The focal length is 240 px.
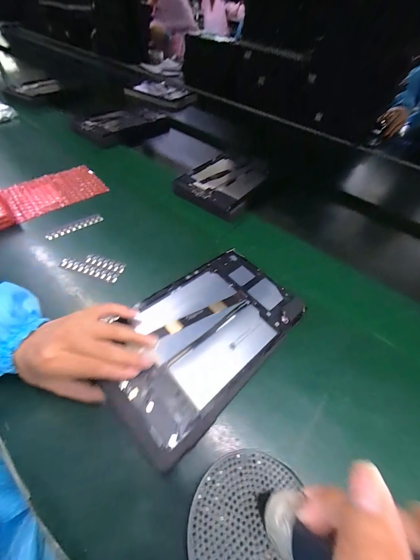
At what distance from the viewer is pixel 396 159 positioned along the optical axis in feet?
2.952

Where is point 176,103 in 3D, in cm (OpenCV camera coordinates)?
(-12.0, -63.6, 85.3)

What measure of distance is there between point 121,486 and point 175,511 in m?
0.058

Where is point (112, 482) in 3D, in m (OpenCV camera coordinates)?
(-0.096, 0.199, 0.233)

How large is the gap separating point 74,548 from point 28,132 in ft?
2.866

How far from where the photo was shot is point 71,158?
690mm

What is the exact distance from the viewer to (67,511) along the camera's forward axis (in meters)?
0.218

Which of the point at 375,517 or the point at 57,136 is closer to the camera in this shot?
the point at 375,517

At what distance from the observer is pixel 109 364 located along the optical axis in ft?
0.761

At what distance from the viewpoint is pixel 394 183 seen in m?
0.932

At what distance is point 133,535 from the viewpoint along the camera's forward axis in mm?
207

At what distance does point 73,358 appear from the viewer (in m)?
0.219

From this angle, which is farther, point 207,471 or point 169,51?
point 169,51

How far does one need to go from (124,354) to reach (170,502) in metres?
0.143

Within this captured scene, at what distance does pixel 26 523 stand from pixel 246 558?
0.248 metres

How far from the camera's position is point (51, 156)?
70.5 centimetres

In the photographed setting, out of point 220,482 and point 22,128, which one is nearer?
point 220,482

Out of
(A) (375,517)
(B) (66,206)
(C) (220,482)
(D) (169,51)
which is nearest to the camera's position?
(A) (375,517)

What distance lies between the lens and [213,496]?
0.726 ft

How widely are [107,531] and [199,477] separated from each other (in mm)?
89

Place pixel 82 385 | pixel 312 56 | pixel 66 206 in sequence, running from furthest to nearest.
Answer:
pixel 312 56, pixel 66 206, pixel 82 385

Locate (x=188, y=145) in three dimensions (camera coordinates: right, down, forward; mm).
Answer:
(-65, -405, 710)

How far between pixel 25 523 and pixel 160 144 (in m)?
0.792
